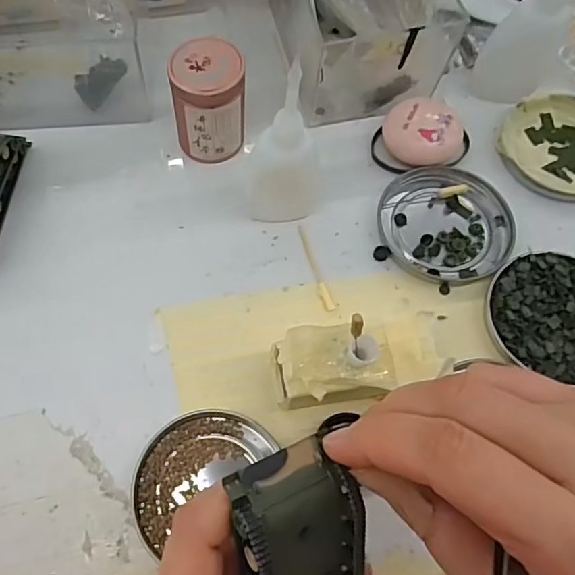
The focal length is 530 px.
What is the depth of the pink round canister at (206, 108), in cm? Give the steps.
Edges: (206, 37), (206, 163)
True size ≈ 7.9 cm
Apparent size = 163 − 37 = 126 px
Depth = focal length × true size / apparent size = 530 × 7.9 / 126 = 33.2 cm
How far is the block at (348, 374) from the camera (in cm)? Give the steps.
Edges: (278, 383), (450, 358)
True size ≈ 9.1 cm
Apparent size = √((450 − 278)² + (383 − 358)²) = 174 px
Depth = focal length × true size / apparent size = 530 × 9.1 / 174 = 27.7 cm
